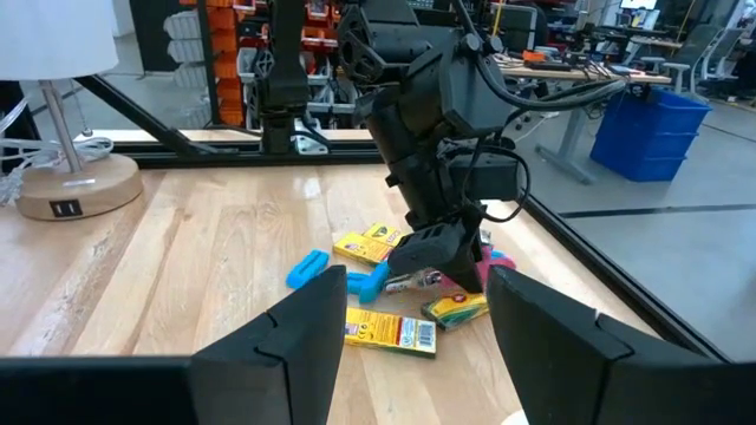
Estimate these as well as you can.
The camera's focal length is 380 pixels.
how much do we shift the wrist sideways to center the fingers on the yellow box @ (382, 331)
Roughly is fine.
0.01 meters to the left.

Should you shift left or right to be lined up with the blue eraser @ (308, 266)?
Left.

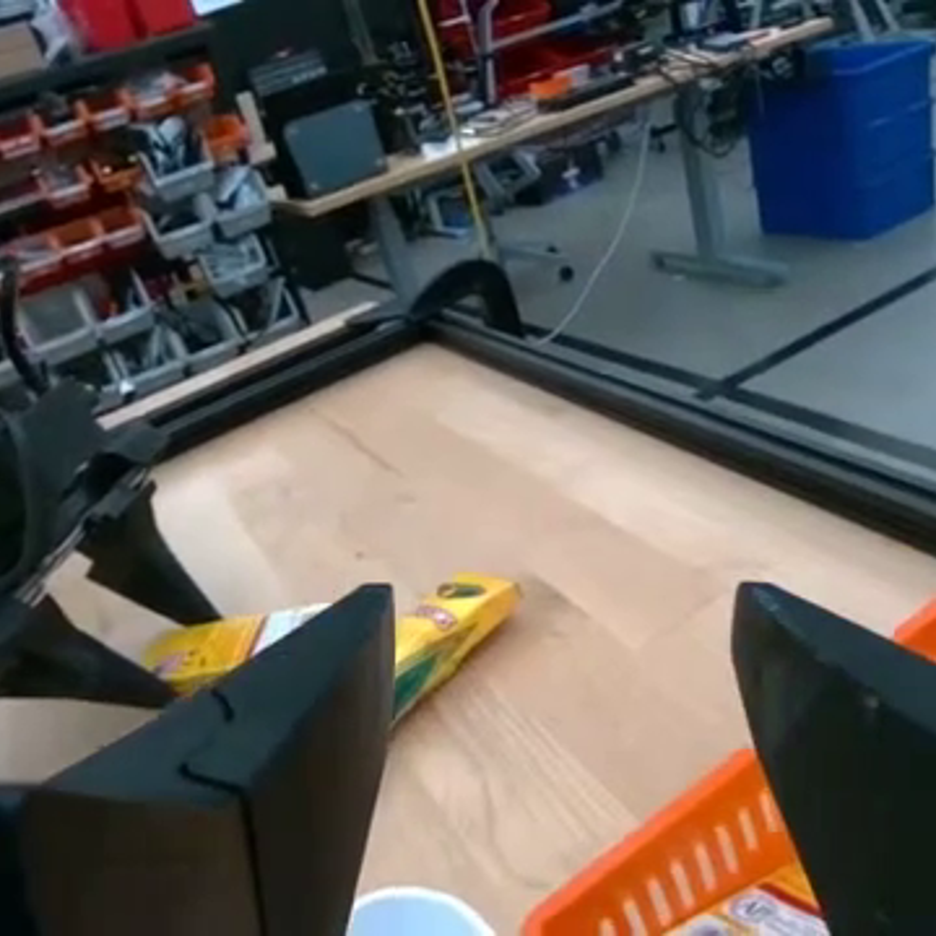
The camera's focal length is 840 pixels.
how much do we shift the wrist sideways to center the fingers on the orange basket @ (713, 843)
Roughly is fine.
0.04 meters to the right.

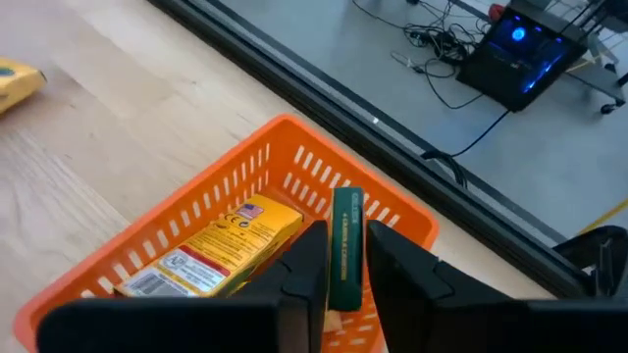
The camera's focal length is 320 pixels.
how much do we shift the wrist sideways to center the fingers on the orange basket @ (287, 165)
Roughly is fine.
0.03 meters to the left.

